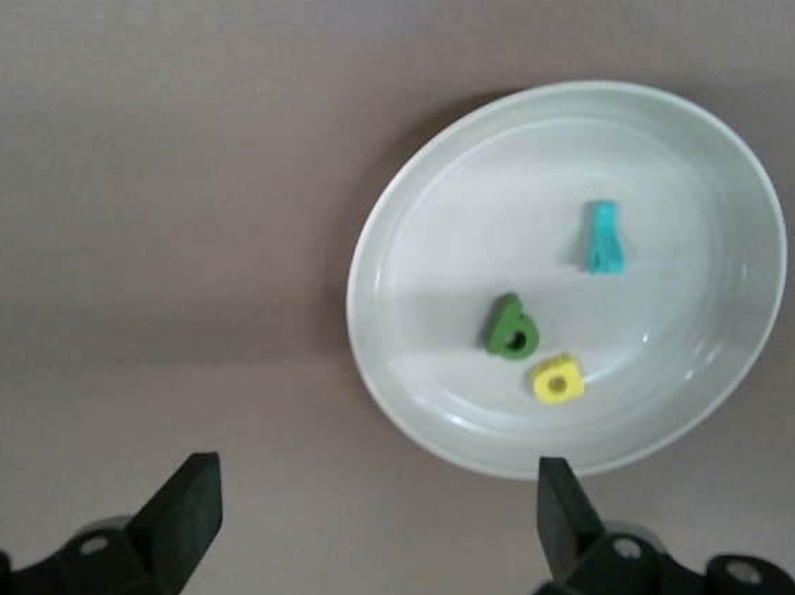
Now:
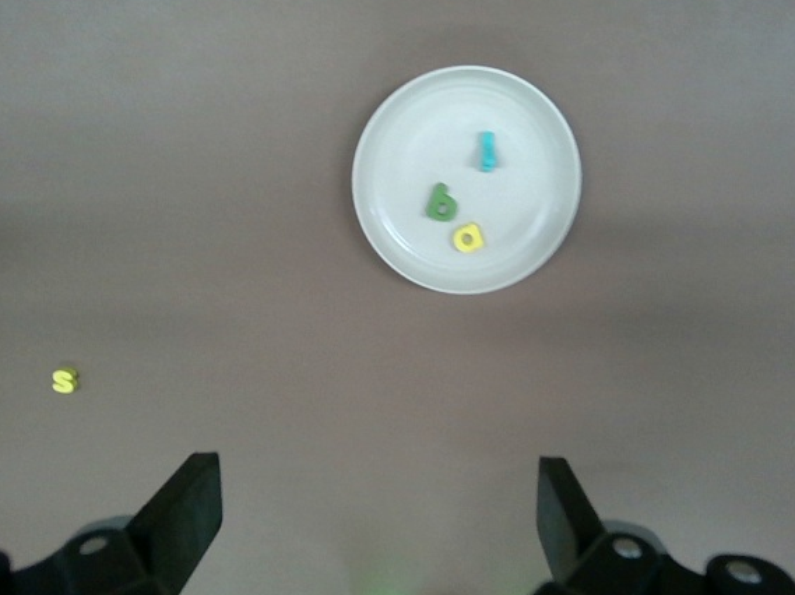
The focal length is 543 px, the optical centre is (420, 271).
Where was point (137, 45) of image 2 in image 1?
out of view
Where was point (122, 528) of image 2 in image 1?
on the gripper
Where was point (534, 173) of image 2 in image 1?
[687, 274]
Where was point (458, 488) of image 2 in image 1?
out of view
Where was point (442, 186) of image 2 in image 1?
[513, 299]
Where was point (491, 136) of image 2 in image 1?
[610, 208]
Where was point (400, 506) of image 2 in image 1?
out of view
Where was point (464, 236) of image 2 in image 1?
[551, 380]
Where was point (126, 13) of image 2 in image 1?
out of view
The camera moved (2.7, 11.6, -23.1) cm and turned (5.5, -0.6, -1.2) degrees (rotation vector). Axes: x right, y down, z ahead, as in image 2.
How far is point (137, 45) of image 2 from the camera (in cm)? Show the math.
Match in image 1: out of view, so can't triangulate
Depth by eye ≈ 45.7 cm
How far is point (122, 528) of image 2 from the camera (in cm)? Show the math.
Match in image 1: it moves with the camera, so can't triangulate
Depth by eye ≈ 11.2 cm
